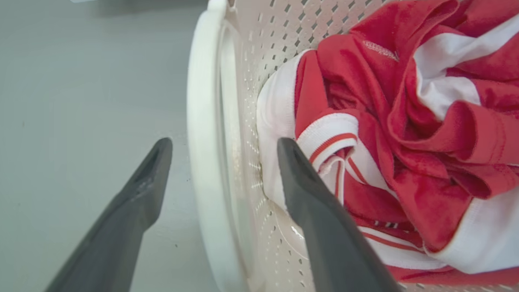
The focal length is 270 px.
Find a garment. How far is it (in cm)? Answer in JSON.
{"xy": [425, 92], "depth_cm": 16.7}
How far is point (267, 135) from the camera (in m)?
0.187
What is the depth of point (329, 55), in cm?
18.7
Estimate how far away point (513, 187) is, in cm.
14.5
